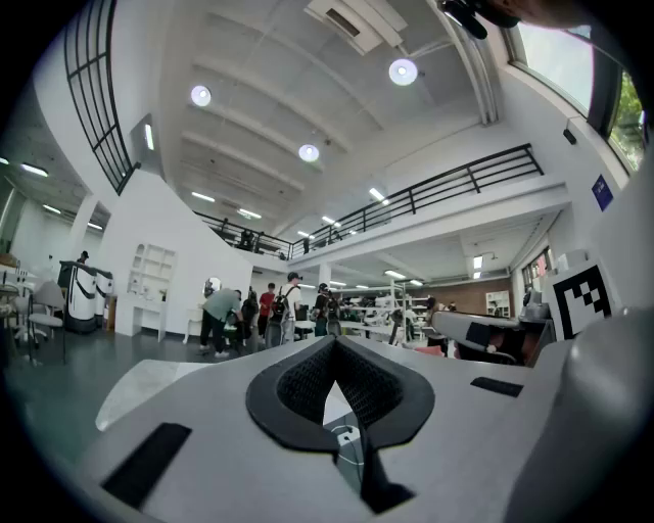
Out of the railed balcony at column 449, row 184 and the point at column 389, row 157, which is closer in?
the railed balcony at column 449, row 184

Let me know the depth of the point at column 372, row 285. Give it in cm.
753.8 centimetres

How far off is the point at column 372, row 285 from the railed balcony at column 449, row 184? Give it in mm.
5622 millimetres

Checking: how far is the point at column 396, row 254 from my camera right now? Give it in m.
4.635 metres

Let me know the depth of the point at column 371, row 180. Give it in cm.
654.1 centimetres

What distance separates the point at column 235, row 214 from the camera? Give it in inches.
342.3 inches

